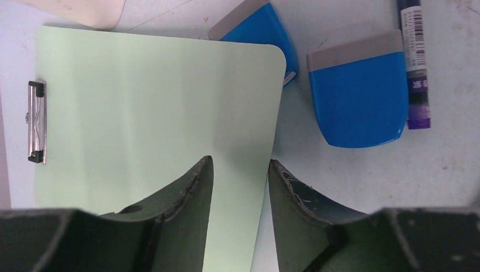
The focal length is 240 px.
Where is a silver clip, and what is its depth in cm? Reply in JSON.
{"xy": [35, 118], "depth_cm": 28.0}
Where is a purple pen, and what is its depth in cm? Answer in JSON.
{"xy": [417, 87], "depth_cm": 11.7}
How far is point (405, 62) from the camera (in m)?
0.111
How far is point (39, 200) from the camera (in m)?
0.305
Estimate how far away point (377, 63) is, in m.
0.112
